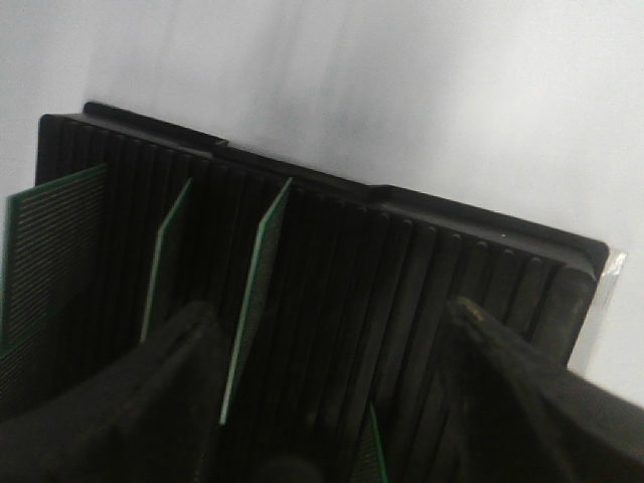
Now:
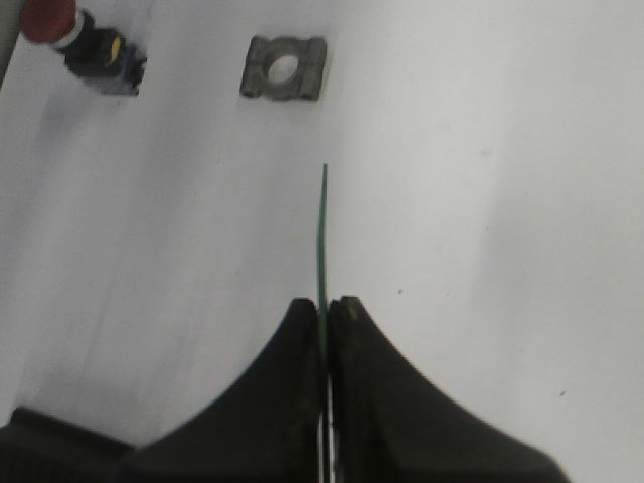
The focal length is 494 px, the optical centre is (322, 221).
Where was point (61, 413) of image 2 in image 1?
[139, 108]
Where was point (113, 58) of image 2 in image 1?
out of view
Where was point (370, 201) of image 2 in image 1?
out of view
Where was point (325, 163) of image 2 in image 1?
out of view
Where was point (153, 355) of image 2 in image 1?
[243, 40]
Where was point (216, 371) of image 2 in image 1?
[323, 58]
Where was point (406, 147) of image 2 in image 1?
out of view
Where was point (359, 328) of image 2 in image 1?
on the gripper
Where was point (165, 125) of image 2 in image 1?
out of view
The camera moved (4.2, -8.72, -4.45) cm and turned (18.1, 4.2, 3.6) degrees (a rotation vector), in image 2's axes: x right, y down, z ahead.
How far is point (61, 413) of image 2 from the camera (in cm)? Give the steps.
In image 1: (139, 108)
Lens distortion: small
Without the rotation = (139, 108) rotated by (-18.1, -4.2, -3.6) degrees = (98, 278)
Disparity in y = 278 - 413 = -135 px
Pixels from centre = 278 - 221 = 57 px
Depth = (focal length · move down - pixels from centre · move ahead) / disparity = (494 · (-8.72) - 57 · (-4.45)) / (-135) = (-4307.68 - (-253.65)) / (-135) = -4054.03 / (-135) = 30.0 cm
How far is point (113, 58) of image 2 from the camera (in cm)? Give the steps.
In image 1: out of view, so can't triangulate
Depth by eye ≈ 32.1 cm
